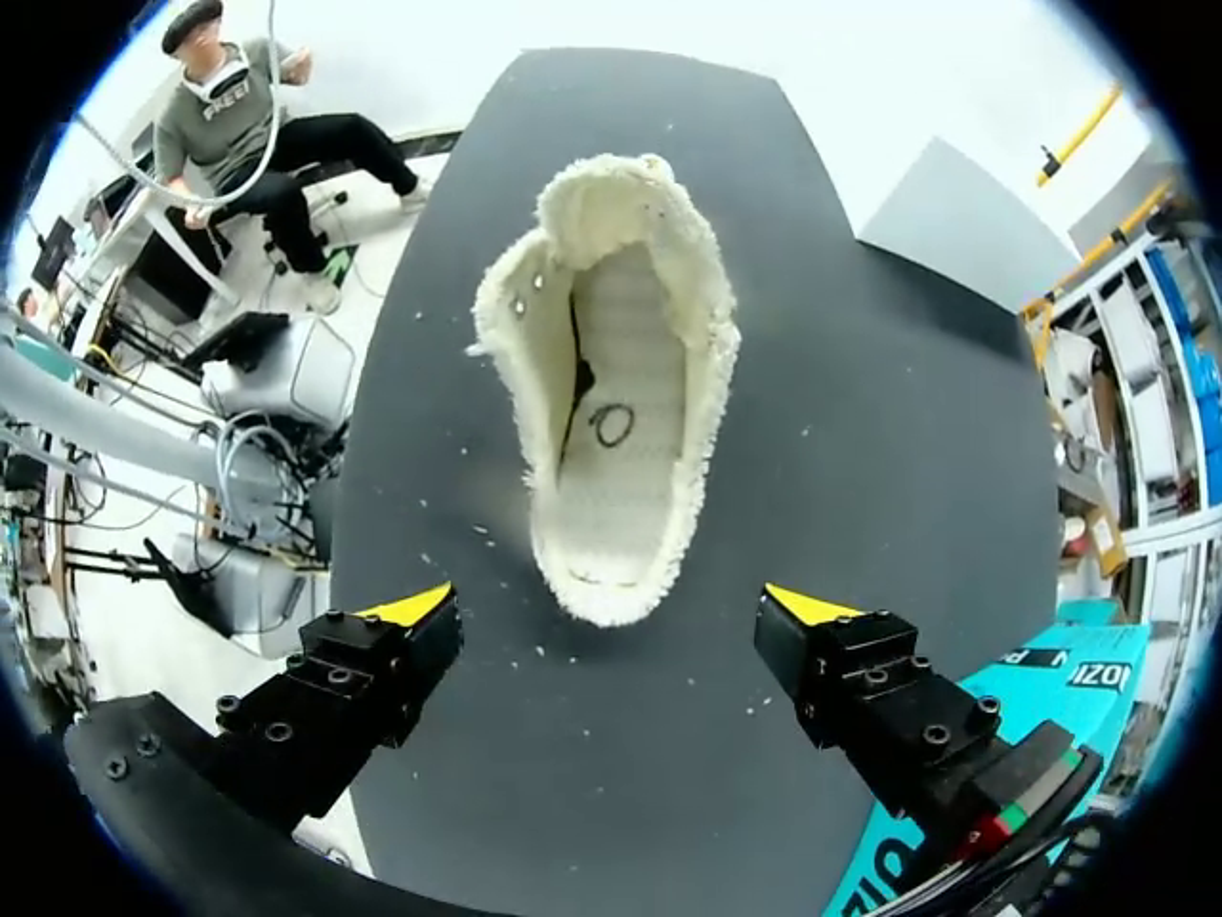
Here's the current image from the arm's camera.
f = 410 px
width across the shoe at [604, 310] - 9 centimetres
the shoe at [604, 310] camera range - 24 centimetres
